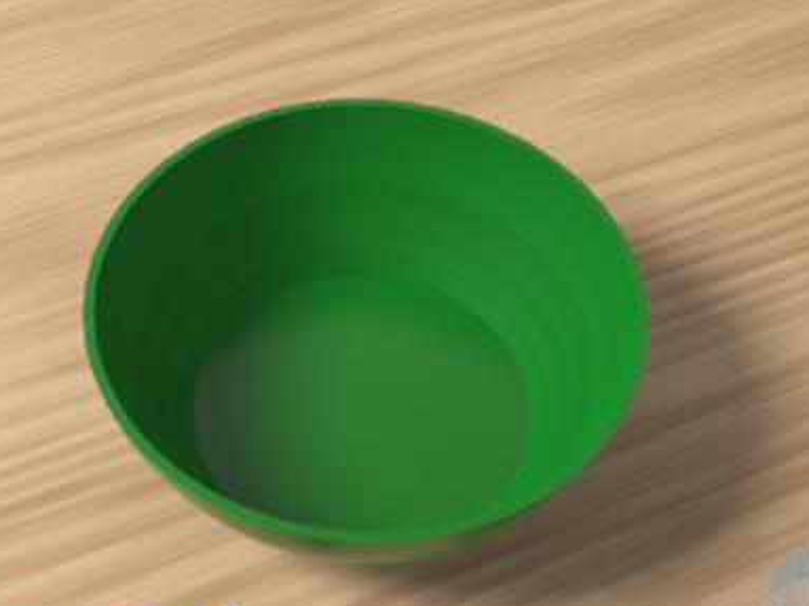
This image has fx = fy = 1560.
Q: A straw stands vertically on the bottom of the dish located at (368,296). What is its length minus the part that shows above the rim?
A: about 3cm
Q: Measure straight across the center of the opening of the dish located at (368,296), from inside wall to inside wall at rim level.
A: about 10cm
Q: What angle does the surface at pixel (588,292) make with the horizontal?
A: about 67°
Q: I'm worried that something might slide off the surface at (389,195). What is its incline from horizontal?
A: about 63°
